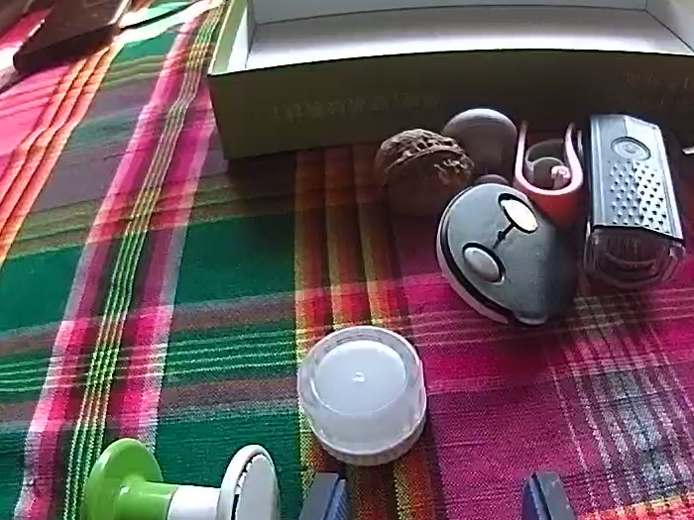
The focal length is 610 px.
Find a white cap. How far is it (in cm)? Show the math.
Pixel: (361, 379)
Endpoints: (352, 327), (373, 464)
Apparent size = sqrt((373 - 352)^2 + (464 - 327)^2) = 139 px
Physical size: about 3.0 cm
Depth = focal length * physical size / apparent size = 610 * 3.0 / 139 = 13.2 cm
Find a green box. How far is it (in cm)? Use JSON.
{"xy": [597, 35], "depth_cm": 29.3}
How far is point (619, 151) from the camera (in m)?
0.180
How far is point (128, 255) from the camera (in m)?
0.180
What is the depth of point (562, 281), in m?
0.158
